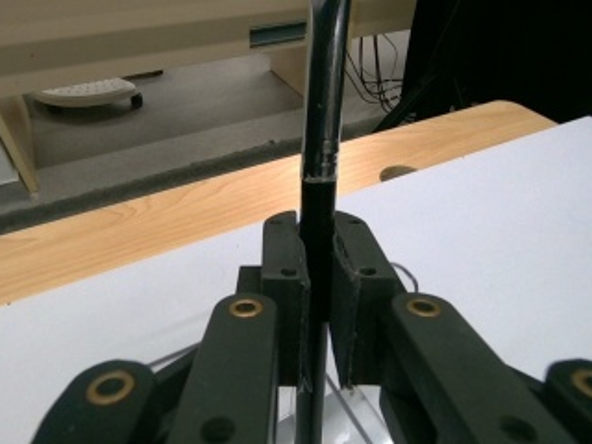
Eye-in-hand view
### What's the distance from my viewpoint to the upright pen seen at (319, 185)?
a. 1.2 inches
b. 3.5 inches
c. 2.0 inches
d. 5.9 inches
b

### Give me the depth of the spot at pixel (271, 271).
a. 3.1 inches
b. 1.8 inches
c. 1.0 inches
a

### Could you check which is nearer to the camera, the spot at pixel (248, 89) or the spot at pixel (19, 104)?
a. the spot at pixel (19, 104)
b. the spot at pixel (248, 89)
a

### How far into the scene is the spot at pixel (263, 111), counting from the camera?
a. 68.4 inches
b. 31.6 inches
a

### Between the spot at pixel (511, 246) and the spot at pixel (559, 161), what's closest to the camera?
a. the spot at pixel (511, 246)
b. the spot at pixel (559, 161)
a

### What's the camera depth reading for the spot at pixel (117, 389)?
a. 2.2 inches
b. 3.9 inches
a

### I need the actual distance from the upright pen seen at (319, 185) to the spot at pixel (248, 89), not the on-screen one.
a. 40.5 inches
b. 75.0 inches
b

